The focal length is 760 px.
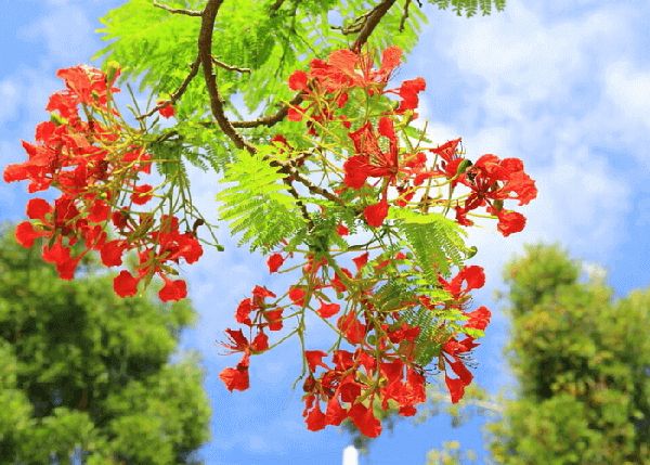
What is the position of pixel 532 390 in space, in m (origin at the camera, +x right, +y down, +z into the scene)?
(2.93, 2.23, 10.69)

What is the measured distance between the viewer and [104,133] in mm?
1931

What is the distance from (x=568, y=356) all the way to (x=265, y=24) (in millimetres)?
9097

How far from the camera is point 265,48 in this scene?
241 centimetres

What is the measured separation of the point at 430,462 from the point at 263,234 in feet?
31.8

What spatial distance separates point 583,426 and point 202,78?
8.70 metres

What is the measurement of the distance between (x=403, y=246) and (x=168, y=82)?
105 centimetres

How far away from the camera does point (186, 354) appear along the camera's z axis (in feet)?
49.2

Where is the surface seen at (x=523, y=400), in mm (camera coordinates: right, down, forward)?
(2738, 2312, 10430)

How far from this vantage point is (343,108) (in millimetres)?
1914

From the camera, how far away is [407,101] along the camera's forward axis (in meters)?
1.75

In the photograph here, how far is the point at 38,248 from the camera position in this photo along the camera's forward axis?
1395cm

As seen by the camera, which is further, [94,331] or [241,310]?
[94,331]

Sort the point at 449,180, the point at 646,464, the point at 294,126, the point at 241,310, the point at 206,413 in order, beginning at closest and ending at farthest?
1. the point at 449,180
2. the point at 241,310
3. the point at 294,126
4. the point at 646,464
5. the point at 206,413

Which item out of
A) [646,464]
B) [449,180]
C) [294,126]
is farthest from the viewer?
[646,464]

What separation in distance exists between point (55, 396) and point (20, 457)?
1903 mm

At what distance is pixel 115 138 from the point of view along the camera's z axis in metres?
1.95

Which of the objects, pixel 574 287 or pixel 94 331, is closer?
pixel 574 287

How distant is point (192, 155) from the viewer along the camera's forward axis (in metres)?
2.04

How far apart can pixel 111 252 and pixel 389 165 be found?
0.83 m

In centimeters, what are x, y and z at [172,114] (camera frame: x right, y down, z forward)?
(-44, -34, 217)

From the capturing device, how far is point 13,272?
13375 millimetres

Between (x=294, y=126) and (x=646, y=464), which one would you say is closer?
(x=294, y=126)
